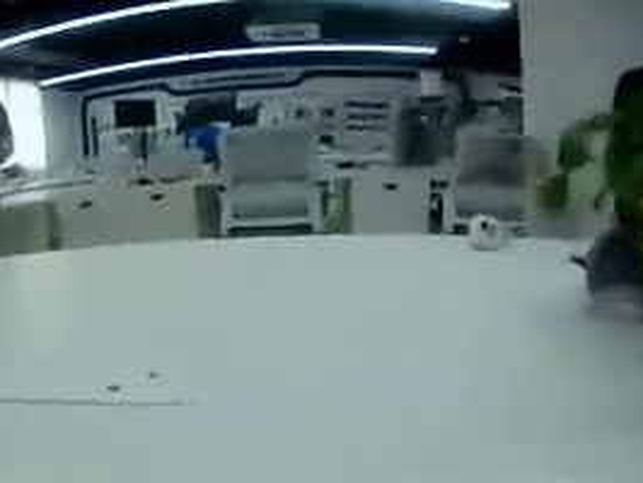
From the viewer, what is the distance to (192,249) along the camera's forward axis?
0.838m

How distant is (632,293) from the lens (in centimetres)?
50.4

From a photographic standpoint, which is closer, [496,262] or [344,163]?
[496,262]

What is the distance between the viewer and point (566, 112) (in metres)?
2.826

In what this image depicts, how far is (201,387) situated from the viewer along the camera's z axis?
1.156 ft

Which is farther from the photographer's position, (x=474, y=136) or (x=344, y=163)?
(x=344, y=163)

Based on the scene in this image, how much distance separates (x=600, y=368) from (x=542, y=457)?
15.7 cm

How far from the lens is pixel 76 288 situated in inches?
25.12

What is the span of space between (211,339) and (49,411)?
0.168 m

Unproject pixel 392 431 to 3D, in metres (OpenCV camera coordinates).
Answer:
(0.046, 0.115, 0.294)

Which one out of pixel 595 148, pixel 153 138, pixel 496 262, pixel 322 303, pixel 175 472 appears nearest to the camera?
pixel 175 472

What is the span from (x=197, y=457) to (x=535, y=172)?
263.8 cm

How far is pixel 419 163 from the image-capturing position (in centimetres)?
318.5

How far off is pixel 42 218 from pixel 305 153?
6.851 ft

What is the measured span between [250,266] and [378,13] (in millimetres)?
6030

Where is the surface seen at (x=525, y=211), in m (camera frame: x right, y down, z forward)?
(1.086, -0.197, 2.565)

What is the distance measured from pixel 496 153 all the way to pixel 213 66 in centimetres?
462.0

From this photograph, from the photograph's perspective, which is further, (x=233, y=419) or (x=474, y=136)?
(x=474, y=136)

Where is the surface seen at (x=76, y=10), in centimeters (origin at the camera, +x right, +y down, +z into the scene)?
(-233.5, -245.9, 432.4)

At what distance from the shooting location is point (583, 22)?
8.257 feet

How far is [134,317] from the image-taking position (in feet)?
1.671

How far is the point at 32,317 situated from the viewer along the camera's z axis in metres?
0.523

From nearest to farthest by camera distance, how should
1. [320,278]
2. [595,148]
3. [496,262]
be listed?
1. [595,148]
2. [320,278]
3. [496,262]
